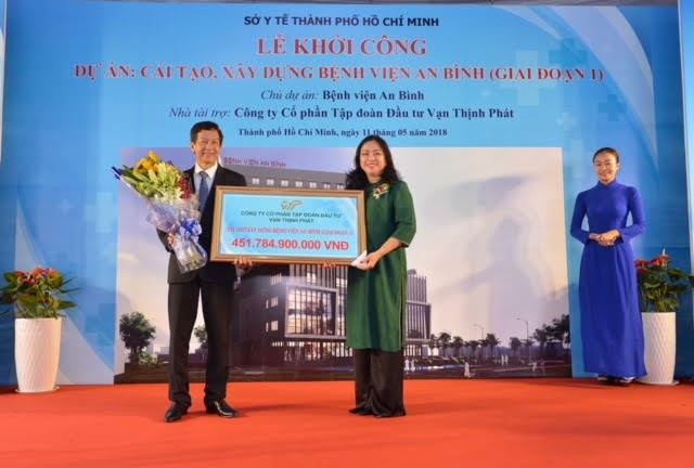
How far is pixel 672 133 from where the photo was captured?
204 inches

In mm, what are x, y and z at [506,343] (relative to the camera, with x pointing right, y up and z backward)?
(1241, -854, -4977)

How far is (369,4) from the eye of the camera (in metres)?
5.21

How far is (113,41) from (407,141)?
2459 millimetres

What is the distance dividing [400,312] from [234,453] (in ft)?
3.92

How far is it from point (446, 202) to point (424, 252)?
441mm

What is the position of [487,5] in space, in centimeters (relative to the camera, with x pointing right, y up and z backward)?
(115, 186, -524)

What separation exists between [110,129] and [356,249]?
2.80 m

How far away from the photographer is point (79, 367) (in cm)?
480

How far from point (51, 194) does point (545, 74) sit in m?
4.01

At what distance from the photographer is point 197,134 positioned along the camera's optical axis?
3.16 meters

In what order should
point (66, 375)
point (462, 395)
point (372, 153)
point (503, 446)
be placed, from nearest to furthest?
point (503, 446) → point (372, 153) → point (462, 395) → point (66, 375)

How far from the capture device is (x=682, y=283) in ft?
16.3

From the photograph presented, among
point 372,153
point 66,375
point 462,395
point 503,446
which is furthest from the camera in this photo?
point 66,375

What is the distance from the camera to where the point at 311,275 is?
4980mm

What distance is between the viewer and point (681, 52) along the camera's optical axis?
4.91m

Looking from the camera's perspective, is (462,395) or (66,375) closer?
(462,395)

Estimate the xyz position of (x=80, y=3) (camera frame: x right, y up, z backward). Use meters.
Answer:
(-2.11, 1.83, -5.09)

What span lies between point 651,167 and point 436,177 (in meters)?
1.74

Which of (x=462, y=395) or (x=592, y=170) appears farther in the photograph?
(x=592, y=170)

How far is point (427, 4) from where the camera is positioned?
17.2 feet

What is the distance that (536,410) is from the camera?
3.33 meters
